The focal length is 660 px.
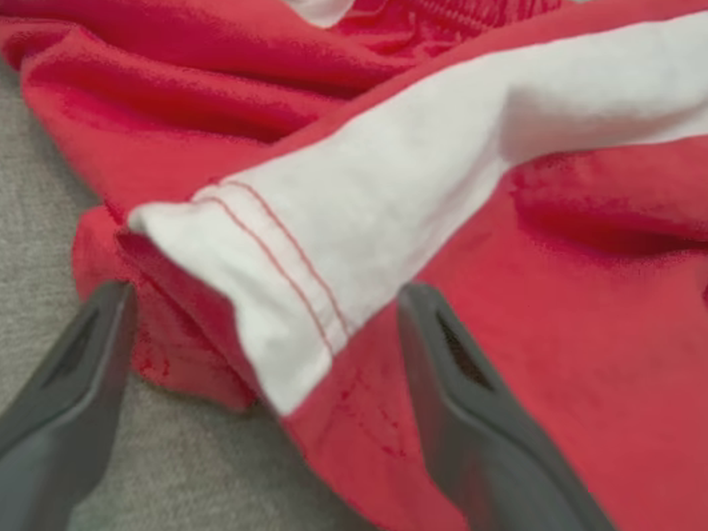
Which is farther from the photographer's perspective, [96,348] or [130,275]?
[130,275]

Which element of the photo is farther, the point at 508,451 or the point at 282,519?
the point at 282,519

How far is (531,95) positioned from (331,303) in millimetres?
66

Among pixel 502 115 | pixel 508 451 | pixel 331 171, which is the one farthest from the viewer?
pixel 502 115

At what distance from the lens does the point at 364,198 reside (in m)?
0.10

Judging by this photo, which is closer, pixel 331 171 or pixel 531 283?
pixel 331 171

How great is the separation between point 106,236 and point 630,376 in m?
0.11

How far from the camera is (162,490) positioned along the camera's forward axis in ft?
0.33

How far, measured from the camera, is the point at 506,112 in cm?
13.2

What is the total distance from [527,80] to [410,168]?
0.124 feet

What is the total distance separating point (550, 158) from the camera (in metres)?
0.15

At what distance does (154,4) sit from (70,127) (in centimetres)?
3.1

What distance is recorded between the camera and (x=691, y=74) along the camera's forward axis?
16.0 centimetres

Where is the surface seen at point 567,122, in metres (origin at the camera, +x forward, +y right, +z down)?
(0.142, 0.043, -0.029)

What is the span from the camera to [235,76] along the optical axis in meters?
0.14

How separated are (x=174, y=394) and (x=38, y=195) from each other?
0.05 metres

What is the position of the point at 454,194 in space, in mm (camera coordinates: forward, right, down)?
(120, 17, -13)

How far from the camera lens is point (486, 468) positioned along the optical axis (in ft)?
0.25

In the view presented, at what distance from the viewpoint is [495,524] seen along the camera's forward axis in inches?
2.90

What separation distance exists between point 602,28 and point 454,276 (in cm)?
6.7

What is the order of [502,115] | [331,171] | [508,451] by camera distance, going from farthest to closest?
[502,115] > [331,171] > [508,451]

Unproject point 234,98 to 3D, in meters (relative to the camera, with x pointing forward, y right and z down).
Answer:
(0.136, -0.025, -0.036)

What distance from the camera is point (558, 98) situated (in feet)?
0.45
